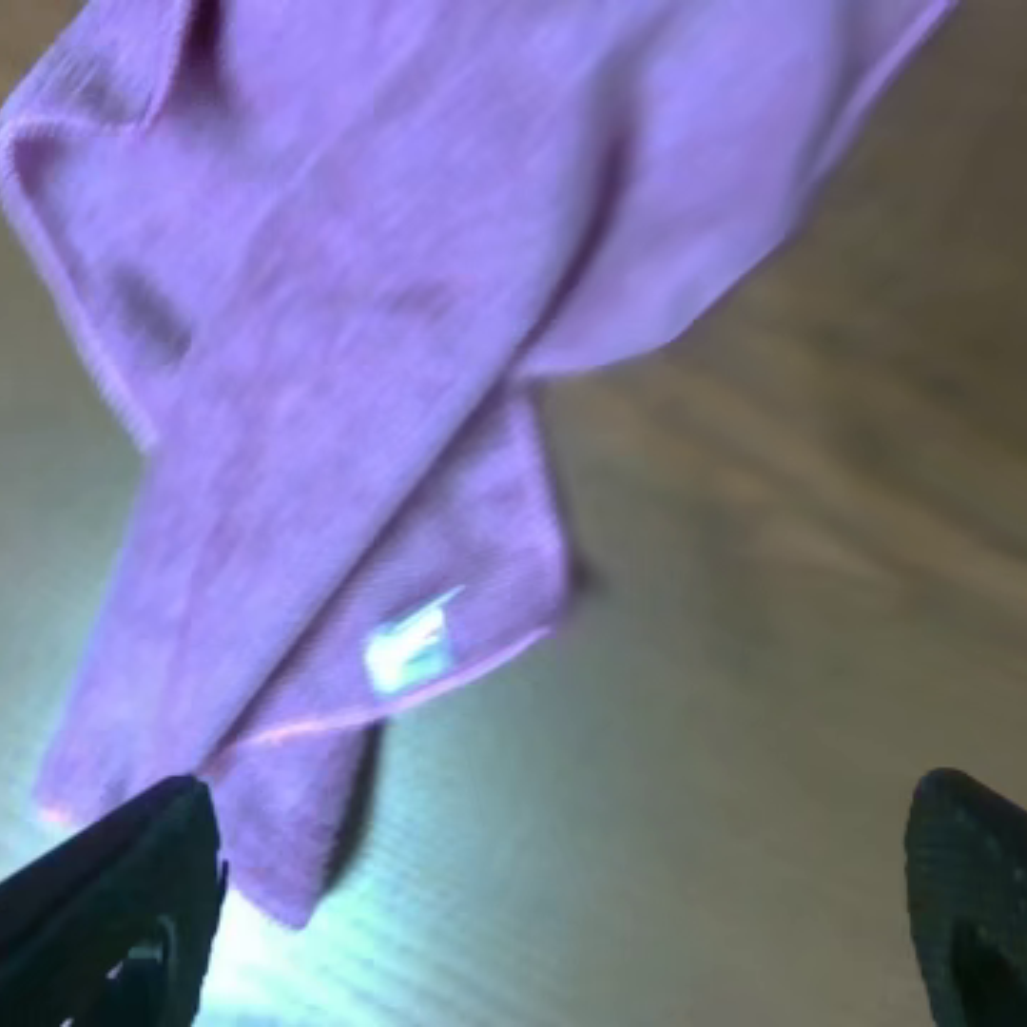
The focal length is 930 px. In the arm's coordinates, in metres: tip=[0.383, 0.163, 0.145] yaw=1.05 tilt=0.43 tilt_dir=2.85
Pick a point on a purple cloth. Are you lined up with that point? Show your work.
Purple cloth: at (375, 209)
Where the gripper would land: (609, 636)
Error right in the picture: about -0.063 m
Error up in the picture: about 0.114 m
Picture right, in the arm's axes = (cos(yaw), sin(yaw)) = (cos(1.05), sin(1.05)) = (0.498, 0.867)
Picture up, in the arm's axes = (-sin(yaw), cos(yaw)) = (-0.867, 0.498)
Move = error right * picture right + error up * picture up = -0.063 * (0.498, 0.867) + 0.114 * (-0.867, 0.498) = (-0.130, 0.002) m
Target = tip + move = (0.383, 0.163) + (-0.130, 0.002) = (0.253, 0.165) m
Distance to move = sqrt((-0.130)^2 + 0.002^2) = 0.130 m
Lined up (within 0.02 m)? 0.130 >= 0.02, so no
